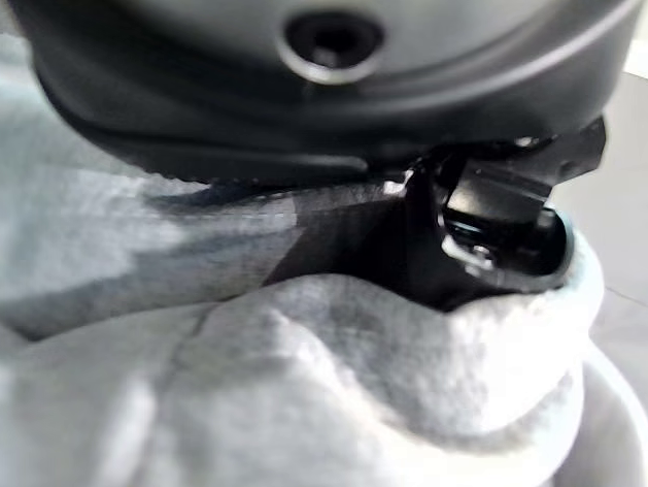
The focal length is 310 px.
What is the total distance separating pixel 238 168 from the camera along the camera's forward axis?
72mm

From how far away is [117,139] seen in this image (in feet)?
0.220

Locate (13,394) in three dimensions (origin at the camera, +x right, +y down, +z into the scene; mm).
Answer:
(-74, 36, 75)

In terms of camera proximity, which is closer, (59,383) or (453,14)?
(453,14)

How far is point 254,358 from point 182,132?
49 millimetres

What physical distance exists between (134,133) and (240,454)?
0.068 meters

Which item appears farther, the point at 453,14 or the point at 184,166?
the point at 184,166

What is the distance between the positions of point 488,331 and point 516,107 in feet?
0.141

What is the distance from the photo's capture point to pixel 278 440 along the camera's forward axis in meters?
0.062

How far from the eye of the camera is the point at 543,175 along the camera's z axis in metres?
0.064

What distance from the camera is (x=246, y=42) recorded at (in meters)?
0.048

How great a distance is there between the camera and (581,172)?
0.067m

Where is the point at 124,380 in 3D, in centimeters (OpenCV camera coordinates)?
(-4.5, 3.1, 7.1)

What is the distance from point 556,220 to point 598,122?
21 mm

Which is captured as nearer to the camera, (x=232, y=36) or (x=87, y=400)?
(x=232, y=36)

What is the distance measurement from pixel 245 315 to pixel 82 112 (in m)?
0.053

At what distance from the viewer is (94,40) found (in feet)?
0.160

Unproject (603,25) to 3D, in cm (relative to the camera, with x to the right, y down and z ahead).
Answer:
(4.1, -3.2, 4.5)

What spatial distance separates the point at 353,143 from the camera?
0.207 ft

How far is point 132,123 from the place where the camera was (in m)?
0.063
